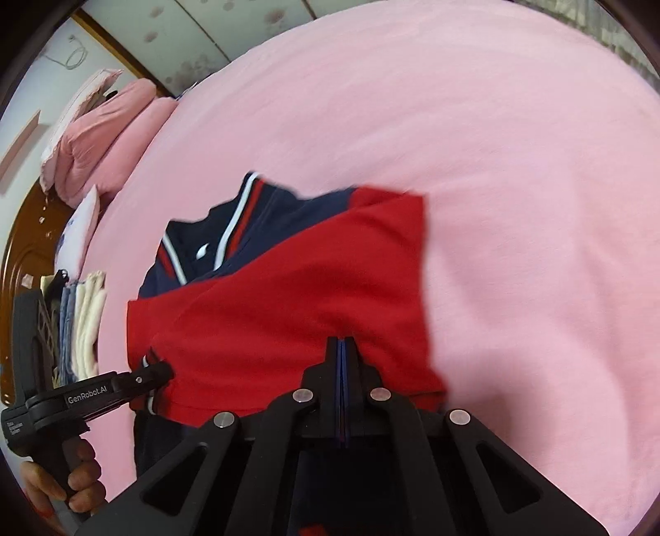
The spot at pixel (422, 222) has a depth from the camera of 13.7 cm.
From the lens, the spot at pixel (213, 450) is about 5.2 cm away.
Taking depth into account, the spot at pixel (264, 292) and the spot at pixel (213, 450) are 9.3 cm apart.
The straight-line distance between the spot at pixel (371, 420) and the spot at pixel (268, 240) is 13.0 cm.
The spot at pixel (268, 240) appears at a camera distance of 16.3 cm.
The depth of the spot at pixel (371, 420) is 7.0 cm.
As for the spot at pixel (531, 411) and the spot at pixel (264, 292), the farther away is the spot at pixel (264, 292).
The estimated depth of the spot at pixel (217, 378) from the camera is 13.9 cm.
